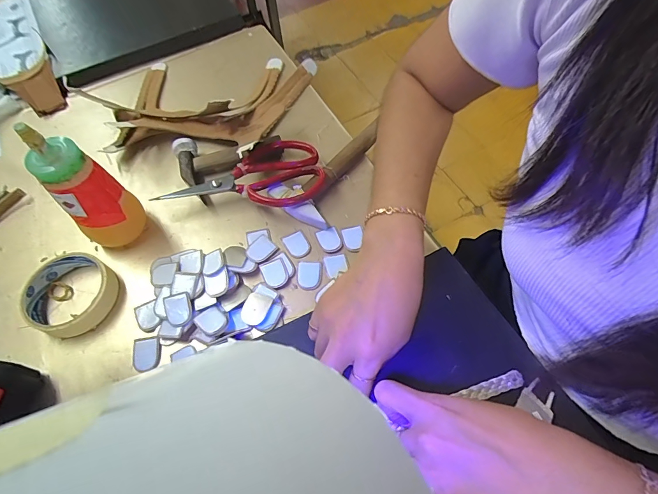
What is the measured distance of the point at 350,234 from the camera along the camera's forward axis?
434 millimetres

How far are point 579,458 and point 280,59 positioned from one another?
59.2 centimetres

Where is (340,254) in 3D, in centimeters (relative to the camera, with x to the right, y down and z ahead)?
(1.3, 0.8, 42.1)

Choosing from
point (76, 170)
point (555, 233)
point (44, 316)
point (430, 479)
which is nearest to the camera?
point (555, 233)

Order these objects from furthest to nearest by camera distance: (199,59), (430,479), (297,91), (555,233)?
1. (199,59)
2. (297,91)
3. (430,479)
4. (555,233)

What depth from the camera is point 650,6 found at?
0.531 feet

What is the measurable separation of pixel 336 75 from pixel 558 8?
153.4 cm

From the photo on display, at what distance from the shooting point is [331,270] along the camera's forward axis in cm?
41.1

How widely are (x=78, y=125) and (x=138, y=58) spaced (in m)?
0.145

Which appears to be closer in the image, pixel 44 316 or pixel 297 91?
pixel 44 316

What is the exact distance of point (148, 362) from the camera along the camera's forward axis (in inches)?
14.60

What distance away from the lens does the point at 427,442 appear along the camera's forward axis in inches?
9.75

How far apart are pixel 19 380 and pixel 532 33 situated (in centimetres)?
48.1

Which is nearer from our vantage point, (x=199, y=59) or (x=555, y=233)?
(x=555, y=233)

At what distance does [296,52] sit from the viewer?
1739mm

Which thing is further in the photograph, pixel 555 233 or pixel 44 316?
pixel 44 316

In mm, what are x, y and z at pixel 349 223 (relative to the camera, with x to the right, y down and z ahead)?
(24, -27, 445)

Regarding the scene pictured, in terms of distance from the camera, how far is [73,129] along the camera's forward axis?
1.768 feet

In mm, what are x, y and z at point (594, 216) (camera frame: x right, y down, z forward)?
(132, -15, 188)

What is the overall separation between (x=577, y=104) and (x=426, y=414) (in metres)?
0.208

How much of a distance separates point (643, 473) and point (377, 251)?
0.691 feet

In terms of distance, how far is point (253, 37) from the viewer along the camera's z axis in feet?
2.043

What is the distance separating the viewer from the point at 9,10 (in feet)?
2.204
